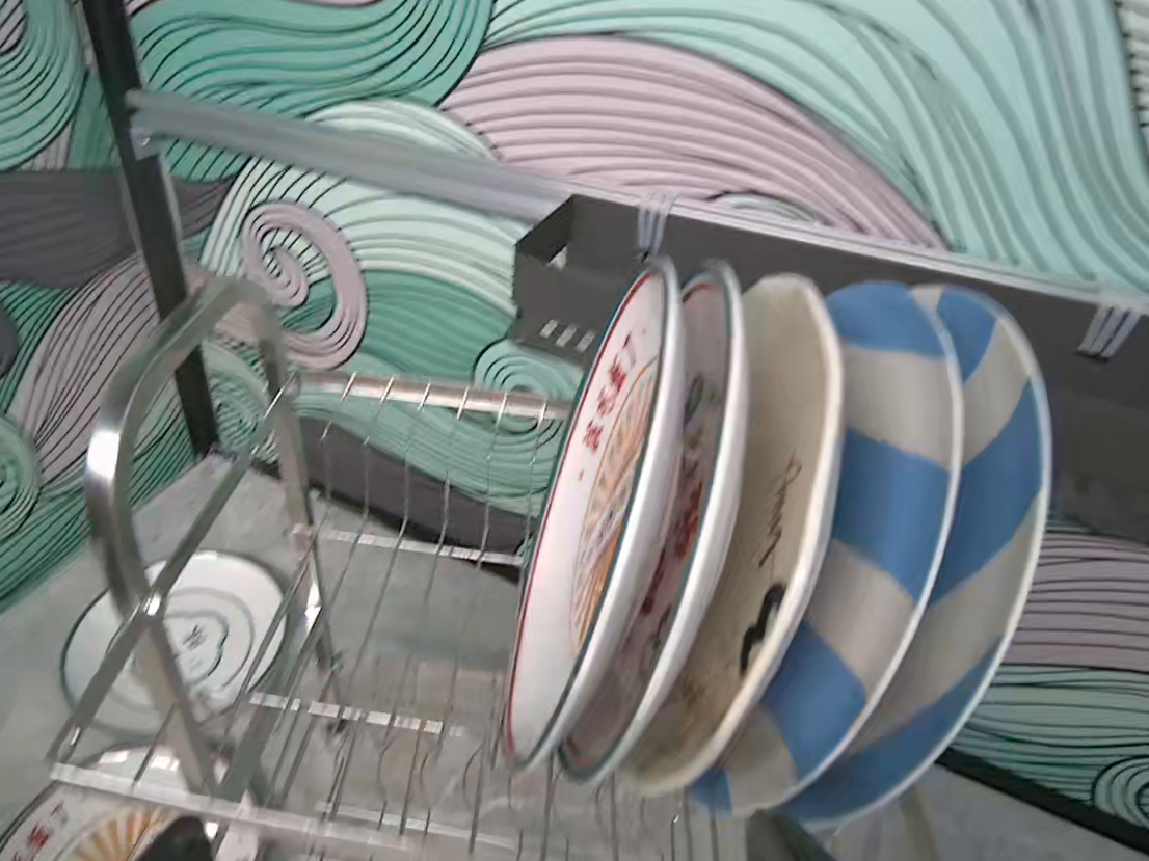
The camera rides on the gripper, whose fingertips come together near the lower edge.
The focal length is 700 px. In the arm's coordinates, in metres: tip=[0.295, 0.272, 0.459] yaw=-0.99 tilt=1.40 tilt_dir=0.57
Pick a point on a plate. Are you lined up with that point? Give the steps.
Plate: at (909, 732)
Spot straight below the gripper: below the picture
Error right in the picture ~ 0.131 m
Error up in the picture ~ 0.071 m
Picture right, in the arm's axes = (cos(yaw), sin(yaw)) = (cos(-0.99), sin(-0.99)) = (0.549, -0.836)
Picture up, in the arm's axes = (-sin(yaw), cos(yaw)) = (0.836, 0.549)
Move = error right * picture right + error up * picture up = 0.131 * (0.549, -0.836) + 0.071 * (0.836, 0.549) = (0.131, -0.071) m
Goal = tip + move = (0.295, 0.272) + (0.131, -0.071) = (0.426, 0.201) m
Distance to move = sqrt(0.131**2 + (-0.071)**2) = 0.149 m
Lined up (within 0.02 m)? 0.149 >= 0.02, so no
